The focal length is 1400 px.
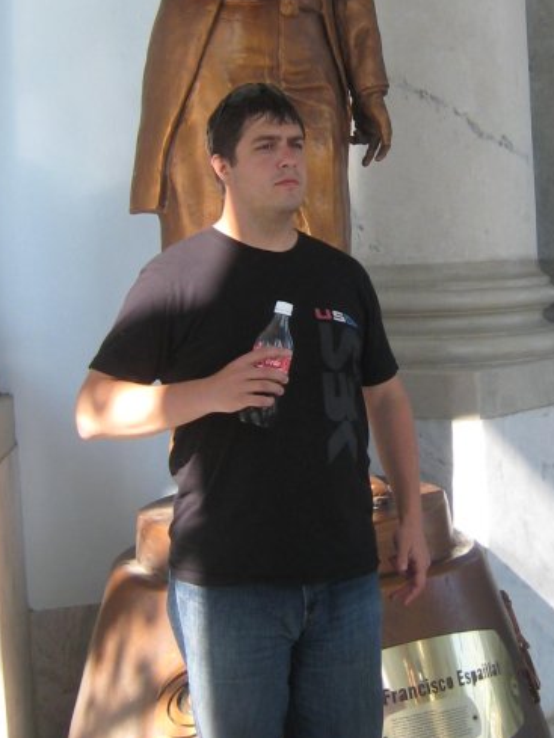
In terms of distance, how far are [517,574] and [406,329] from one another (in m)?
0.80

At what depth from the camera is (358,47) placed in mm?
3331

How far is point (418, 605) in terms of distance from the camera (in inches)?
120

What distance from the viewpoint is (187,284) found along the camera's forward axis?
245 centimetres

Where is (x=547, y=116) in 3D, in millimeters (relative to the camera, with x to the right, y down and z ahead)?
(1106, -1032, 5651)

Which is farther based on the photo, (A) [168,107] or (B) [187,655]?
(A) [168,107]

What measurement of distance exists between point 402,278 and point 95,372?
2101 millimetres

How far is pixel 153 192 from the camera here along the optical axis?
3225 mm

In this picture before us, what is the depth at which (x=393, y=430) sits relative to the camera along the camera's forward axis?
107 inches

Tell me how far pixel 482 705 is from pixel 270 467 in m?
0.97

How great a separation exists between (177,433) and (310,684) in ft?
1.68

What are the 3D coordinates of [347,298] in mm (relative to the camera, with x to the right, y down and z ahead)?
(131, -131, 2578)

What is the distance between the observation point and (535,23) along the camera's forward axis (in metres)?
5.55

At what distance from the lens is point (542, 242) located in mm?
5730

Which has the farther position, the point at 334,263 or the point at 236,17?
the point at 236,17

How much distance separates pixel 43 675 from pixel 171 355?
1.85 metres

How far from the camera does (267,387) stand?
226 centimetres

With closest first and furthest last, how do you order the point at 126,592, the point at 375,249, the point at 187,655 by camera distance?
the point at 187,655 < the point at 126,592 < the point at 375,249

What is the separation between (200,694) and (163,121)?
1.33 metres

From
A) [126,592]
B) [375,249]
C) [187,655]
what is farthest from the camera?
[375,249]

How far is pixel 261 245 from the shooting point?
2504 millimetres

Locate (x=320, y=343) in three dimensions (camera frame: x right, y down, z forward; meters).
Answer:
(0.08, -0.05, 2.49)
